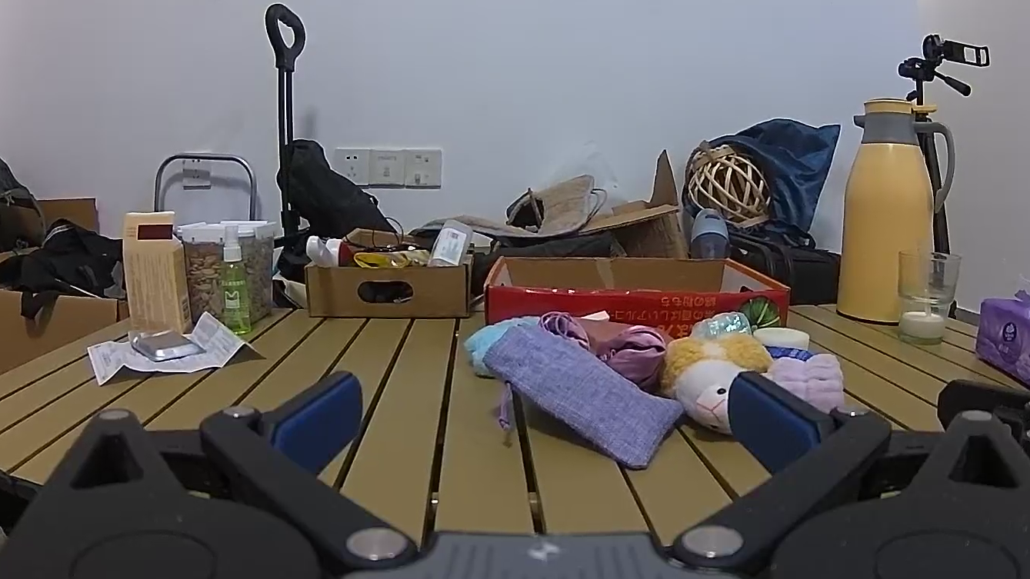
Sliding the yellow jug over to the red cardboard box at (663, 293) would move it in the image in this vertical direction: down.
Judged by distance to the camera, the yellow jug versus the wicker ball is closer.
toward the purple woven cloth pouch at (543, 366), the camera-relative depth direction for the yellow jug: closer
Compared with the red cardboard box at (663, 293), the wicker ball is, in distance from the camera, farther.
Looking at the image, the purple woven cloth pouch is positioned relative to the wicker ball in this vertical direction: down.
